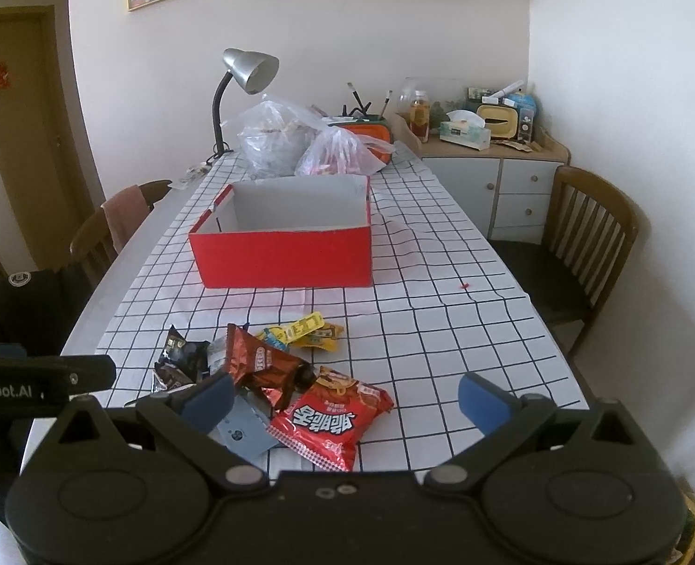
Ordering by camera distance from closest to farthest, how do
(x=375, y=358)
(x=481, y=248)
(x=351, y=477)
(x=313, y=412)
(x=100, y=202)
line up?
(x=351, y=477) < (x=313, y=412) < (x=375, y=358) < (x=481, y=248) < (x=100, y=202)

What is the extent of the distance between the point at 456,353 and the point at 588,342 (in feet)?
3.101

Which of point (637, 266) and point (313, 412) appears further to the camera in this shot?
point (637, 266)

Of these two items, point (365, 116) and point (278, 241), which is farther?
point (365, 116)

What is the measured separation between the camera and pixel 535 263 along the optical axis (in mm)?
1091

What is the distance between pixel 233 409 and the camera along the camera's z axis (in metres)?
0.334

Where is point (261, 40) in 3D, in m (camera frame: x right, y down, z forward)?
(-0.300, -0.853, 0.978)

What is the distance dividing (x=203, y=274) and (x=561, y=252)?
1.163 metres

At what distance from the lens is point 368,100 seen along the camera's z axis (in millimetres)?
1159

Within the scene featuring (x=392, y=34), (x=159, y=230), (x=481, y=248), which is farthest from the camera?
(x=392, y=34)

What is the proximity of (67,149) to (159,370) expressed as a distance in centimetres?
275.1

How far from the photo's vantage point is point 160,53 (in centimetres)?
92.3

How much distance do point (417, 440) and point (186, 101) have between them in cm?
129.3

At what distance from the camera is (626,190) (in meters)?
0.767

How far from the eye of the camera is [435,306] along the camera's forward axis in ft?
1.577

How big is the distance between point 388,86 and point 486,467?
1.325 m

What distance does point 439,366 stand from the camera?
0.395m

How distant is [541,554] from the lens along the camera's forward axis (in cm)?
3.2

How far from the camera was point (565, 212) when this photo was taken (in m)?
1.046

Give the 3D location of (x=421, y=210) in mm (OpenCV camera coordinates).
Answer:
(157, -156, 724)

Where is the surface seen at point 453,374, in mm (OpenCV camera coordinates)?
(125, 107, 385)

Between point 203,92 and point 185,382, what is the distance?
110.9 centimetres

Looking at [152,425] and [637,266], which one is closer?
[152,425]
